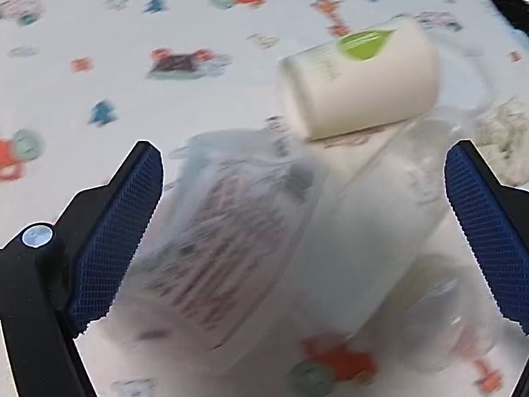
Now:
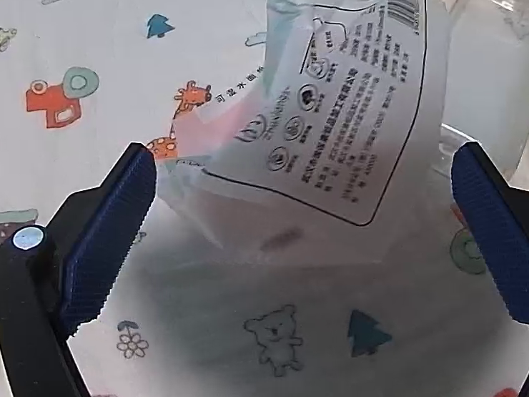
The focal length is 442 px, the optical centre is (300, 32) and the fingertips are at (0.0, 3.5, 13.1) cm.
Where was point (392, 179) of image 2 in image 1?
[246, 320]
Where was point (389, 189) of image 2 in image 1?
[242, 326]
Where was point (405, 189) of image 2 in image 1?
[257, 327]
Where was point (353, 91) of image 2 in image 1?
[228, 251]
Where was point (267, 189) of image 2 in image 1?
[146, 302]
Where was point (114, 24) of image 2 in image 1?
[65, 99]
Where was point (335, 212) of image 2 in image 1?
[194, 332]
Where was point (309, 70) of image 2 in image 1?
[195, 231]
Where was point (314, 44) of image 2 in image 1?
[212, 198]
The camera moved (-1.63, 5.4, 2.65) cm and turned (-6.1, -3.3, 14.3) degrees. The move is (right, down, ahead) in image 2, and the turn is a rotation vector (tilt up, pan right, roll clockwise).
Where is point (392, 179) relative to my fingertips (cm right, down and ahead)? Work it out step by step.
Match in image 1: (246, 320)
Lens distortion: too large to triangulate
Depth: about 13.5 cm
Right of the camera: about 3.0 cm
Down from the camera: about 4.8 cm
Offset = (right, down, depth) - fingertips = (3.0, 4.8, 13.5) - (0.0, 3.5, 13.1) = (3.0, 1.3, 0.4) cm
If I closed now, would that point be between the fingertips? maybe
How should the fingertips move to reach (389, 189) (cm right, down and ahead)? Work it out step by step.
Match in image 1: (242, 326)
Lens distortion: too large to triangulate
Depth: about 13.4 cm
Right of the camera: about 2.9 cm
Down from the camera: about 5.1 cm
Offset = (right, down, depth) - fingertips = (2.9, 5.1, 13.4) - (0.0, 3.5, 13.1) = (2.9, 1.6, 0.3) cm
If I closed now, would that point be between the fingertips? maybe
